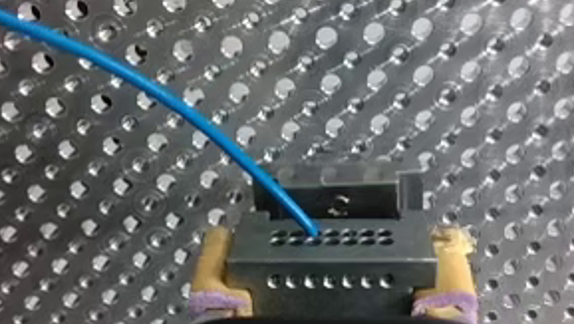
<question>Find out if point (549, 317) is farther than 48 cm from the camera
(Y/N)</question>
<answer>N</answer>
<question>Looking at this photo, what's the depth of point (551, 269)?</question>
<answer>29 cm</answer>
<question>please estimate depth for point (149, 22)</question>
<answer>25 cm</answer>
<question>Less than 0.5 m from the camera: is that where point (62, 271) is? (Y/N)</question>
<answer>Y</answer>
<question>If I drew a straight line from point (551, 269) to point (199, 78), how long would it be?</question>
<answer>19 cm</answer>
